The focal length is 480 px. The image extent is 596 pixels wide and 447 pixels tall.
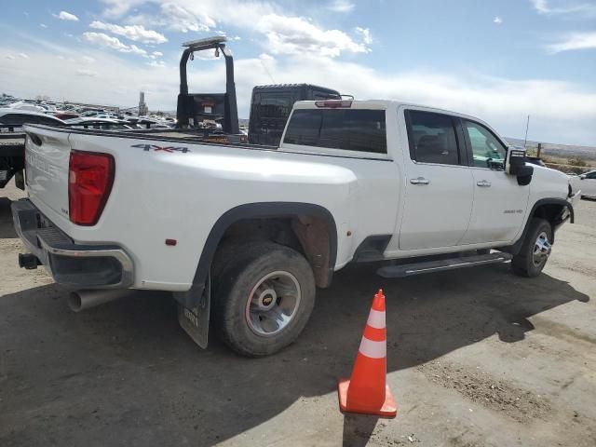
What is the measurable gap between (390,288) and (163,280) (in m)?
3.21

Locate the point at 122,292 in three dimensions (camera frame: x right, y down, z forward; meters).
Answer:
(-1.09, 0.43, 3.00)

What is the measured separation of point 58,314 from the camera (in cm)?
403

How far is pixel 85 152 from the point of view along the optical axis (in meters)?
2.66

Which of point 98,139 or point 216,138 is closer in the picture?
point 98,139

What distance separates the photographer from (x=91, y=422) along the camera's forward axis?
8.73 ft

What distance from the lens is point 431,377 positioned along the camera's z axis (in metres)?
3.47

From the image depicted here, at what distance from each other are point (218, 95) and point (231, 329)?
15.1 feet

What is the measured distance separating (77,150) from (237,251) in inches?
47.2

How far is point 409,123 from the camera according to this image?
443 cm

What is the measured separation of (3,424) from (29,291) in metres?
2.10

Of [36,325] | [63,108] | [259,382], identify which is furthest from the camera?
[63,108]

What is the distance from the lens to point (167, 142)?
2.86m

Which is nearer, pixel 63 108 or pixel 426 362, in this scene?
pixel 426 362

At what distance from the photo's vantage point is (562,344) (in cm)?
426

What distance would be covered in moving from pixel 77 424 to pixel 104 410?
0.56 ft

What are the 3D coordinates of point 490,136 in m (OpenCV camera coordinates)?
(2.13, -0.96, 5.36)

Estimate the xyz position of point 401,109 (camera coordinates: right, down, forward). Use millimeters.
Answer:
(940, -1033, 4387)

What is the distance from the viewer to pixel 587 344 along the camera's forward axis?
14.1ft

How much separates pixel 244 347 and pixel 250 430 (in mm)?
758

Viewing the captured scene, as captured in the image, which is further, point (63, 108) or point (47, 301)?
point (63, 108)

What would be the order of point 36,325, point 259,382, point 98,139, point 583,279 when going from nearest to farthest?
point 98,139, point 259,382, point 36,325, point 583,279

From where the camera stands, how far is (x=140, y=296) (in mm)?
4512
